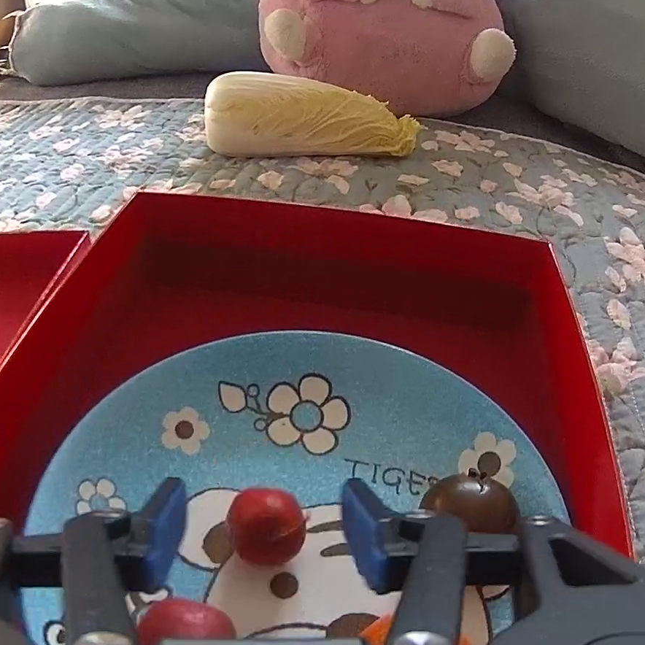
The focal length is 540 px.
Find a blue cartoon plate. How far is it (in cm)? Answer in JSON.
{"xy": [138, 435], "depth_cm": 23.0}
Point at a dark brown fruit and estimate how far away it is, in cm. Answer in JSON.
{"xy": [470, 501], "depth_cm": 18.2}
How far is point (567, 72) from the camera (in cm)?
53.5
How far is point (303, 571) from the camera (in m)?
0.199
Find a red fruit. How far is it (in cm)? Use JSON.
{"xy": [266, 523], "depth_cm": 17.4}
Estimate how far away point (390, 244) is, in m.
0.283
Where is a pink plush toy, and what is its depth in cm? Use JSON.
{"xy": [383, 5], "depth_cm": 50.5}
